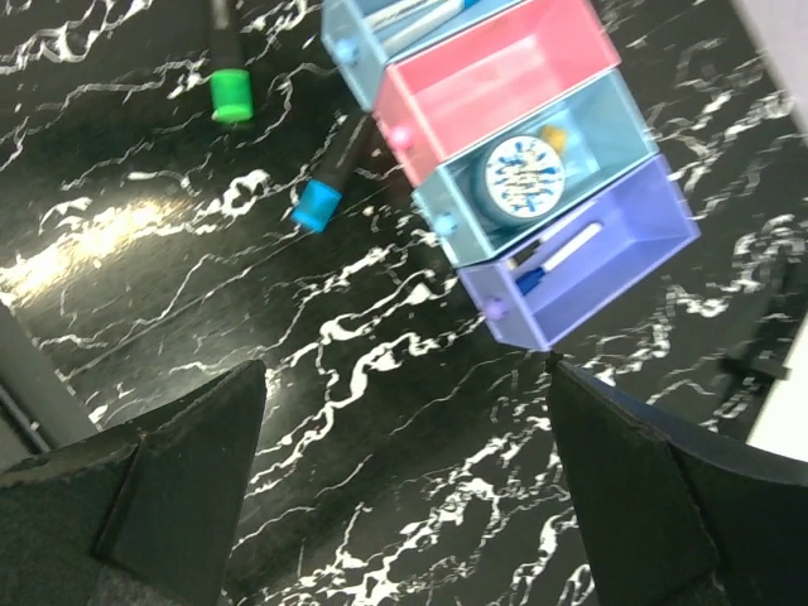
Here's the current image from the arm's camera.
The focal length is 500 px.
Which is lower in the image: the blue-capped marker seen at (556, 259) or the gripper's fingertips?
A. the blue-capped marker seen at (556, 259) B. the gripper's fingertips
B
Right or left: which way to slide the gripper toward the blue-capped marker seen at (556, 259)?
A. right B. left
A
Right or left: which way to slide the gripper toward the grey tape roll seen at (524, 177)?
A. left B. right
B
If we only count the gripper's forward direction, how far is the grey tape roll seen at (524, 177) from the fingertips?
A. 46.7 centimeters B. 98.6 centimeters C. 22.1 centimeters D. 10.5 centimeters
C
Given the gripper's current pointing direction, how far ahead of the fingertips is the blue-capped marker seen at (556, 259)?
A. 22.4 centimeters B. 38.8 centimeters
A
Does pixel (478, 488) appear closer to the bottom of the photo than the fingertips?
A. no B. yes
B
